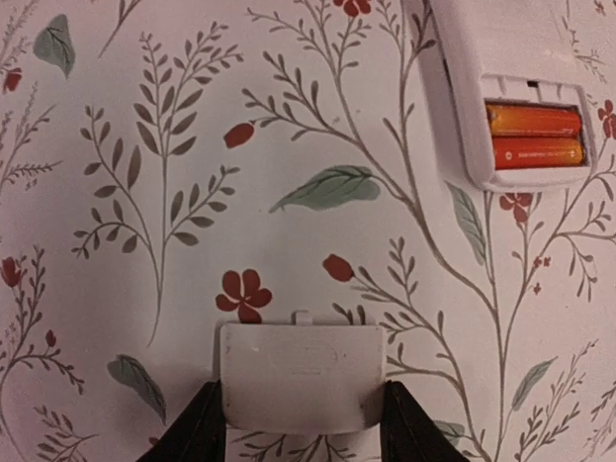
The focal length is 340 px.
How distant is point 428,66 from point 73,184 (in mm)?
125

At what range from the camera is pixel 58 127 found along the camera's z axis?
0.304 ft

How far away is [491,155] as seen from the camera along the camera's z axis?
0.09 m

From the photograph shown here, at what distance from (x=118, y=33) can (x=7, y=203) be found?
7.6 cm

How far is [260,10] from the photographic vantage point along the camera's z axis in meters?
0.10

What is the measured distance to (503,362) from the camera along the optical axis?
0.334 ft

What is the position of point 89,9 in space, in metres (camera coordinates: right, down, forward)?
(-0.084, -0.086, 0.092)

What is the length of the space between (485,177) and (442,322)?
0.05m

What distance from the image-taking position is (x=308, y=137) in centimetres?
9.7

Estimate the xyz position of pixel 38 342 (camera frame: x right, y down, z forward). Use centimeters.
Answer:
(-10.1, 4.2, 9.4)

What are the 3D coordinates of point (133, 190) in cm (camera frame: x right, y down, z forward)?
(-5.4, -1.3, 9.5)

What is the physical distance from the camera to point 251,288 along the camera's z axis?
0.10 meters

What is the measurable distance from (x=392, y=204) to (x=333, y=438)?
8.0 cm

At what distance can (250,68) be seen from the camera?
9.6 cm

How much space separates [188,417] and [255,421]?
1.07 inches

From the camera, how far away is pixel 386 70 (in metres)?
0.10

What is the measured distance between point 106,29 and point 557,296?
195 mm

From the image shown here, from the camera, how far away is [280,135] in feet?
0.32
